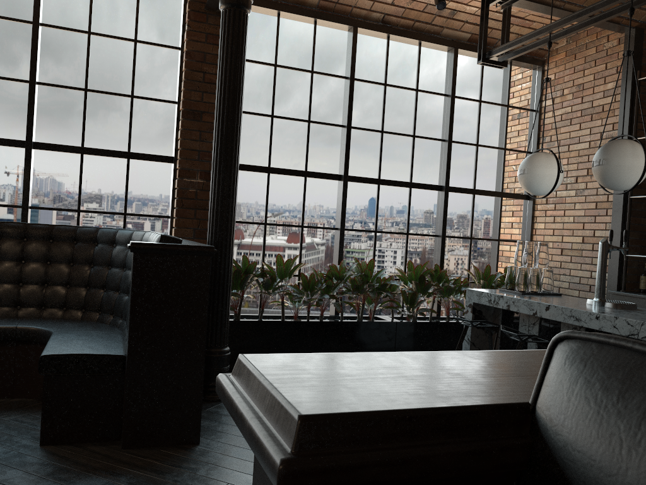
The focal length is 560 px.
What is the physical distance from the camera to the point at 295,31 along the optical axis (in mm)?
5633

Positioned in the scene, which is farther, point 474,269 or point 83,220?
point 474,269

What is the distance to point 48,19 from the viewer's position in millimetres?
4848

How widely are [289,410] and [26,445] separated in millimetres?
3339

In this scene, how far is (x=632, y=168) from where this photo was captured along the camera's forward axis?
3.52 m

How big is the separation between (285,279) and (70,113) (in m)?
2.42

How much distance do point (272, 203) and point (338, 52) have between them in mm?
1725

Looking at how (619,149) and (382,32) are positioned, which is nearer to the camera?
(619,149)

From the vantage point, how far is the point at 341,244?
19.0ft

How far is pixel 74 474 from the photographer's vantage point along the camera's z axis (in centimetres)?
276

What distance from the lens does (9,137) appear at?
4.77 meters

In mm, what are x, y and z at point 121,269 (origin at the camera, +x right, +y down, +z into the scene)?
(-1516, 206, 4207)

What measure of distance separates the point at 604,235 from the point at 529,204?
115 cm

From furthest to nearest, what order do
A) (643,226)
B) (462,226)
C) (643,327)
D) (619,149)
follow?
1. (462,226)
2. (643,226)
3. (619,149)
4. (643,327)

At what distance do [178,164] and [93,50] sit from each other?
1247 mm

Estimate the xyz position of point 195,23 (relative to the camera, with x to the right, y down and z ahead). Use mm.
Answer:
(-1157, -1989, 5090)

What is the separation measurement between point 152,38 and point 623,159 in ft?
13.3

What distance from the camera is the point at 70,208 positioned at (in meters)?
4.96

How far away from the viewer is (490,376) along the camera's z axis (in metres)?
0.44

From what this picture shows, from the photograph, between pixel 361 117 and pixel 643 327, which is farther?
pixel 361 117

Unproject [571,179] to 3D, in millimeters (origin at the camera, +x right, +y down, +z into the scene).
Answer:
(2732, -696, 6142)

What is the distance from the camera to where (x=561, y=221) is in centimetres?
626

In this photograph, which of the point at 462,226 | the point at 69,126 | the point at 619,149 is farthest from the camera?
the point at 462,226
